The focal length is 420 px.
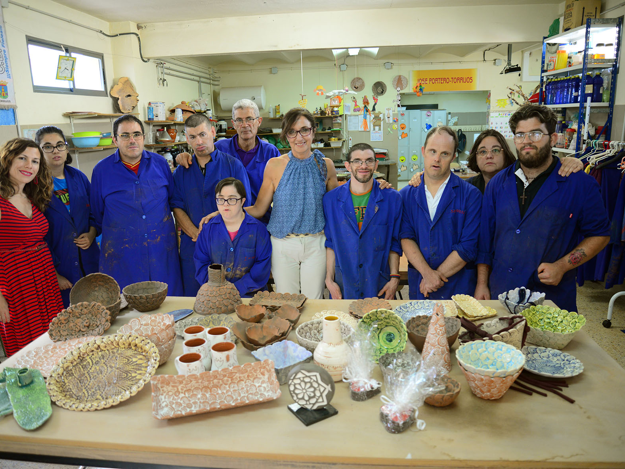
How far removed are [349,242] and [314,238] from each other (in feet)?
0.87

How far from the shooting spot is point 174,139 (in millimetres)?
7523

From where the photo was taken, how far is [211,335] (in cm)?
156

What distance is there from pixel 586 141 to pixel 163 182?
14.4ft

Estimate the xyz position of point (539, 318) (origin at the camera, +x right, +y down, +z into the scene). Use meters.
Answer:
(0.93, 0.34, 1.75)

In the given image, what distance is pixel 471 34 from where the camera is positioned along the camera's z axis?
21.0ft

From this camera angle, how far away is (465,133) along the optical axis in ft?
38.4

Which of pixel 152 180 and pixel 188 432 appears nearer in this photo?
pixel 188 432

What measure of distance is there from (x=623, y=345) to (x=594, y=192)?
1.98 m

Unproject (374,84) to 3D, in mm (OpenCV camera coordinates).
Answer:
(1554, -3777, 10705)

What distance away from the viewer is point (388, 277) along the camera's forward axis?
2694 mm

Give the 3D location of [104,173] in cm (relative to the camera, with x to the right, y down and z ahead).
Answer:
(-147, -43, 296)

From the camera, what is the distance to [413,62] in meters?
10.7

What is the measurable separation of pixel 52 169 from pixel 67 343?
169 cm

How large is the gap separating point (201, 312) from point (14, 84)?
4.11 m

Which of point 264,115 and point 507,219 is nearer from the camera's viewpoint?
point 507,219

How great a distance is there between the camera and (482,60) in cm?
1058

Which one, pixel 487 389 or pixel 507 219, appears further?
pixel 507 219

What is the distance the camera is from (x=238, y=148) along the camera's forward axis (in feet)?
11.8

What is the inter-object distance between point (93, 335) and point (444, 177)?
6.71ft

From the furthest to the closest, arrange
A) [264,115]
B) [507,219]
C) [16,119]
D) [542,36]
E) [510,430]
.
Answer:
[264,115] → [542,36] → [16,119] → [507,219] → [510,430]

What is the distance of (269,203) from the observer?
9.70 ft

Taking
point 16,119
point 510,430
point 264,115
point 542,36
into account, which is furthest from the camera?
point 264,115
